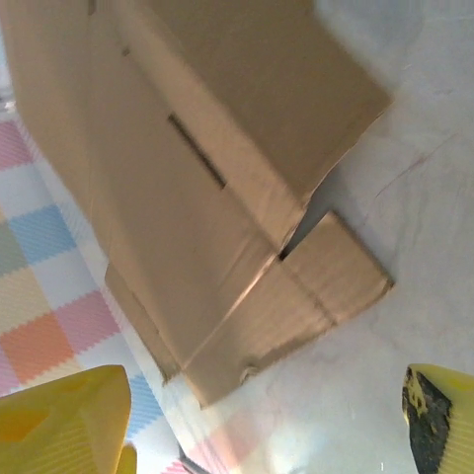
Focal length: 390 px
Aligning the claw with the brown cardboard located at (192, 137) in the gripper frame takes 0.044 meters left and 0.022 meters up.
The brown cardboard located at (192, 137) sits 0.181 meters from the gripper's fingertips.
